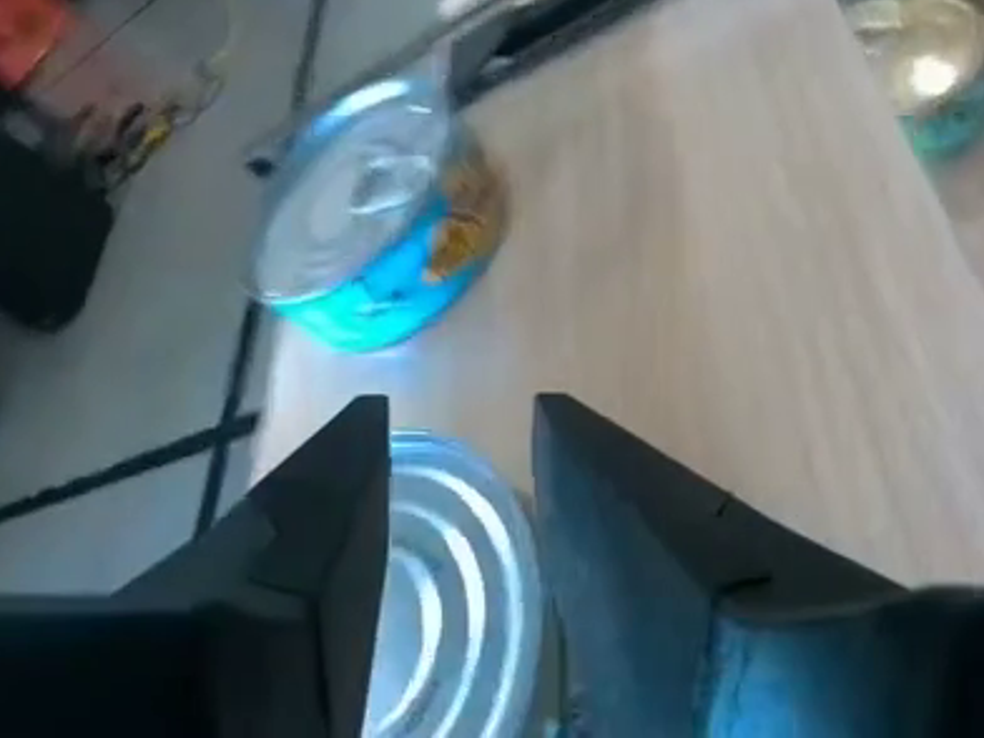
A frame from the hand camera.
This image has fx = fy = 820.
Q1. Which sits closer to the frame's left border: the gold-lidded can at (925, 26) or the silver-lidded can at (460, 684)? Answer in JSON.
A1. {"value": "the silver-lidded can"}

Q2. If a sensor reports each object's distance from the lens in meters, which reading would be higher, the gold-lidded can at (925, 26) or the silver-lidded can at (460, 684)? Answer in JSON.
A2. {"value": "the gold-lidded can"}

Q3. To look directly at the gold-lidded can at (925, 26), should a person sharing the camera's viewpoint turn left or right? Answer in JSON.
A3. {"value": "right"}

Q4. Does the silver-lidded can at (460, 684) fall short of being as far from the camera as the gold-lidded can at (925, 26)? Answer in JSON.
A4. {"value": "yes"}

